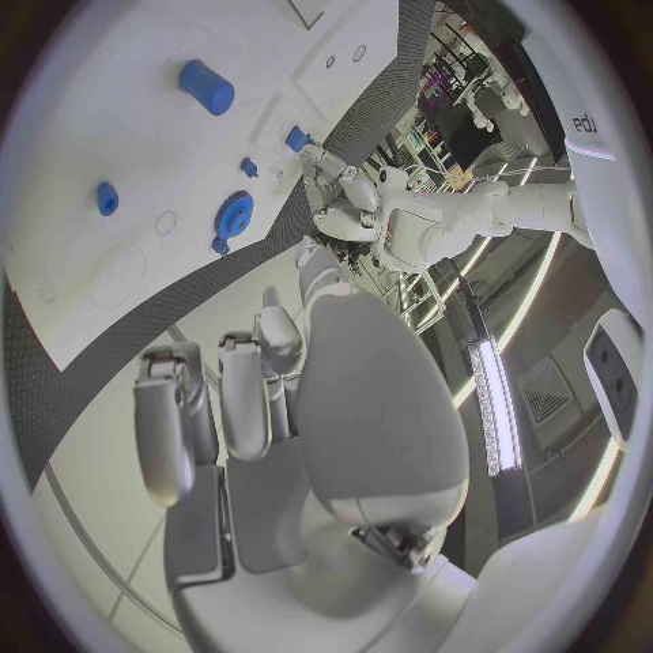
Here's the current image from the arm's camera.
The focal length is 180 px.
camera distance: pixel column 270, row 158 less than pixel column 157, row 259? Return a boolean. false
Determine the distance from pixel column 270, row 158 to the blue gear seen at column 233, row 216. 8.0cm
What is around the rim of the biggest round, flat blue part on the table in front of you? Teeth
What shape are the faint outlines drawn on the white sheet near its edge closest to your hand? Round, like circles
how much further back is the blue gear seen at column 233, row 216 compared to pixel column 173, row 244 4.8cm
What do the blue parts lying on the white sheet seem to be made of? Plastic
